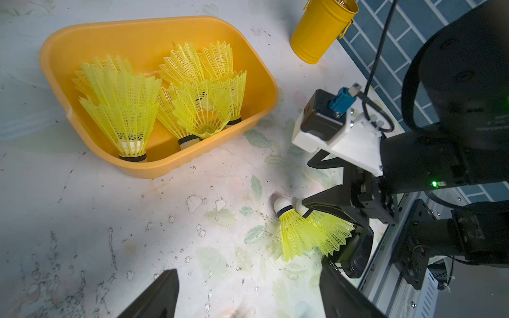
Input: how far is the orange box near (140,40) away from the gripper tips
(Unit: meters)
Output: About 0.277 m
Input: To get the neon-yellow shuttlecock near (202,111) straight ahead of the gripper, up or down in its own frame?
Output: Up
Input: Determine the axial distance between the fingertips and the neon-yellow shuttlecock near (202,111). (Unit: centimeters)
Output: About 17.1 cm
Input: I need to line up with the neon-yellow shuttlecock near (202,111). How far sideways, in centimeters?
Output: Left: 5.9 cm
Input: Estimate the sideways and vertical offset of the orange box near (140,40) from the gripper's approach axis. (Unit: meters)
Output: Left: 0.136 m, then up: 0.123 m
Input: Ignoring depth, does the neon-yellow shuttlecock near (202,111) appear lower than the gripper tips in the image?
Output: No
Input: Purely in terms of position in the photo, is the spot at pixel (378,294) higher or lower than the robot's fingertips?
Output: Lower
